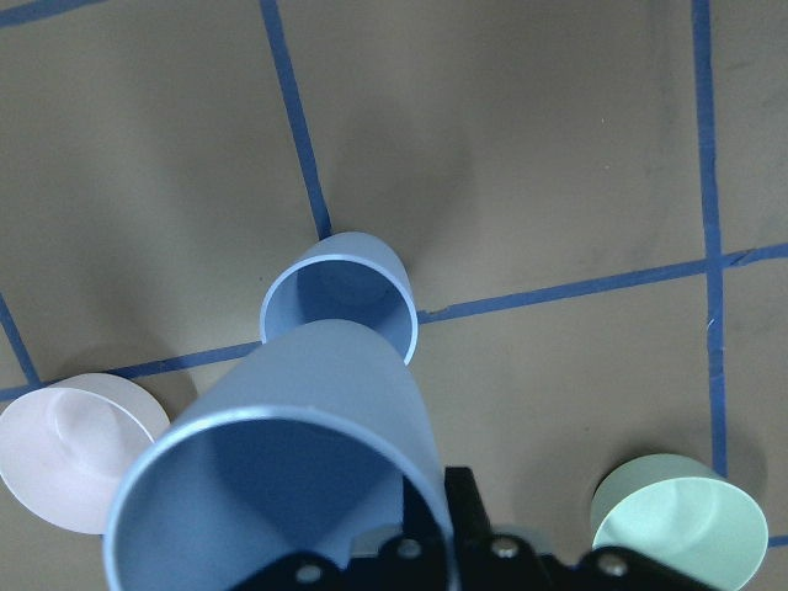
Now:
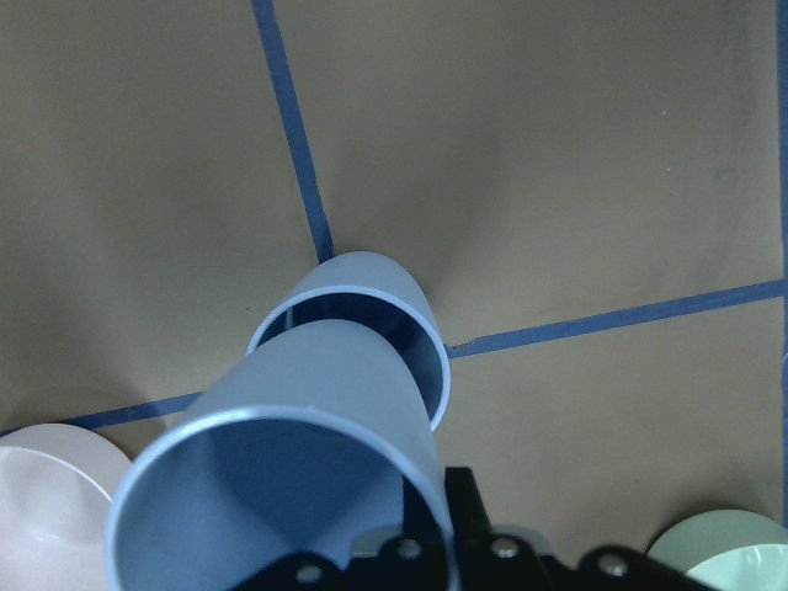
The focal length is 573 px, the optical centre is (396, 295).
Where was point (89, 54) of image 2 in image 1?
[133, 68]
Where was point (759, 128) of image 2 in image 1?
[682, 133]
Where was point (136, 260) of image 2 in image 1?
[168, 237]
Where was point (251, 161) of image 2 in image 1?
[264, 157]
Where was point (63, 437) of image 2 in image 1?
[107, 383]
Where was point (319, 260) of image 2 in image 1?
[319, 238]
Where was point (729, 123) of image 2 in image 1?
[657, 129]
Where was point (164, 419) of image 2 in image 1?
[189, 371]
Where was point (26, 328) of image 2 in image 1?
[76, 293]
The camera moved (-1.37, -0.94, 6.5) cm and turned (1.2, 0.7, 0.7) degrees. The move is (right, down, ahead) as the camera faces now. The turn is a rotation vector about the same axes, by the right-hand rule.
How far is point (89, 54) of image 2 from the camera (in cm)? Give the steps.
Match in image 1: (133, 68)
Lens distortion: small
With the camera's turn undone = (133, 68) rotated by (-1.2, -0.7, -0.7) degrees = (124, 84)
Shift in x = 124 - 89 = 35 px
Pixels from centre = 124 - 396 = -272 px
Depth = (focal length * move right - pixels from centre * move ahead) / shift = (573 * (-1.37) - (-272) * 6.5) / 35 = (-785.01 - (-1768)) / 35 = 982.99 / 35 = 28.1 cm
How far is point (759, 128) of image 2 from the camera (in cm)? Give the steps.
Match in image 1: (682, 133)
Lens distortion: small
With the camera's turn undone = (682, 133) rotated by (-1.2, -0.7, -0.7) degrees = (670, 143)
Shift in x = 670 - 759 = -89 px
Pixels from centre = 670 - 396 = 274 px
Depth = (focal length * move right - pixels from centre * move ahead) / shift = (573 * (-1.37) - 274 * 6.5) / (-89) = (-785.01 - 1781) / (-89) = -2566.01 / (-89) = 28.8 cm
